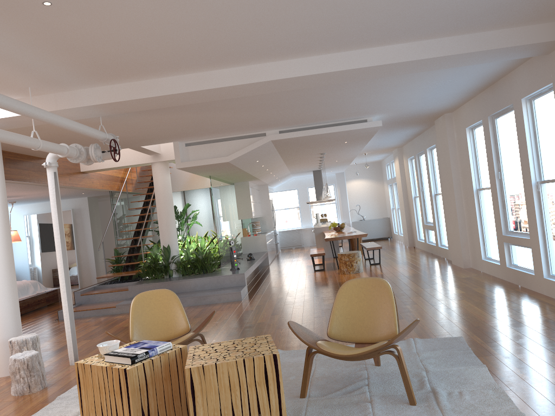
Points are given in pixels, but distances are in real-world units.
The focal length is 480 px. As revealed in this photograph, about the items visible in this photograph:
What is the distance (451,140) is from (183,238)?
707 centimetres

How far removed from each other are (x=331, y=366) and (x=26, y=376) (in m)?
2.71

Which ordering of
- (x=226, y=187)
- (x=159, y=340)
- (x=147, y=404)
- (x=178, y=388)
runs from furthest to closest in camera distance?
1. (x=226, y=187)
2. (x=159, y=340)
3. (x=178, y=388)
4. (x=147, y=404)

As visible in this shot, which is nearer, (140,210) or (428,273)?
(428,273)

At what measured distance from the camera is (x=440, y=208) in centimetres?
1015

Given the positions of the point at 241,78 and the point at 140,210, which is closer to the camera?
the point at 241,78

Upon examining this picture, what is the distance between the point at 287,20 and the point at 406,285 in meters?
4.92

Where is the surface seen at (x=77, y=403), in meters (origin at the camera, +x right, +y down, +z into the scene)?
(-1.61, 1.58, 3.87)

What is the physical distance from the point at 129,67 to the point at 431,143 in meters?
7.21

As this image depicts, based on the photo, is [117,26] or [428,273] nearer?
[117,26]

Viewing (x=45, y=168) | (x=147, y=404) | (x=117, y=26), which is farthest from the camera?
(x=45, y=168)

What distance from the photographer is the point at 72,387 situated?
430 centimetres

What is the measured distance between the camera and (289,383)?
3.74m

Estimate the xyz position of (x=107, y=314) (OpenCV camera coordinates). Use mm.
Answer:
(-2798, 1763, 7915)

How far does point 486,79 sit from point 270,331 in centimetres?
414

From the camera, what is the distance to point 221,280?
8.38m

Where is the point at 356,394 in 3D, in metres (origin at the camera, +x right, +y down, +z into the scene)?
(0.55, 1.29, 3.33)

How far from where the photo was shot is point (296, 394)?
3518mm

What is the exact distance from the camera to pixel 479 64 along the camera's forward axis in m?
5.33

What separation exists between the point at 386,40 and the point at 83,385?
3763 millimetres

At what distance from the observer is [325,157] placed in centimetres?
1147

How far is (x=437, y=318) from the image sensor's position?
5.20m

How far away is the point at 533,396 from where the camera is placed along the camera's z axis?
3.02m
